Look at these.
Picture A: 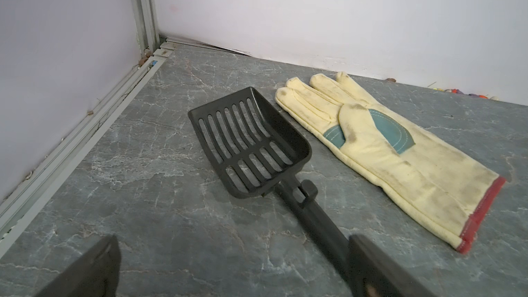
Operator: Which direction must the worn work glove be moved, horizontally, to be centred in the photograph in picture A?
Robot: left
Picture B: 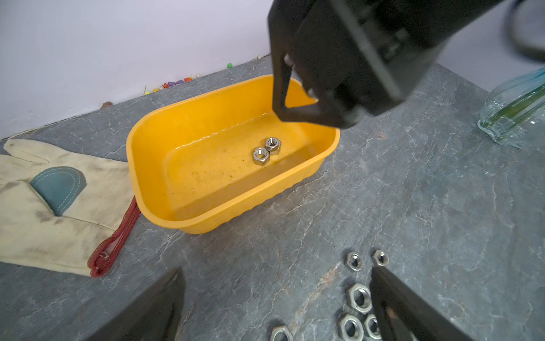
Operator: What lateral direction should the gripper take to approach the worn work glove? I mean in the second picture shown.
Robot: left
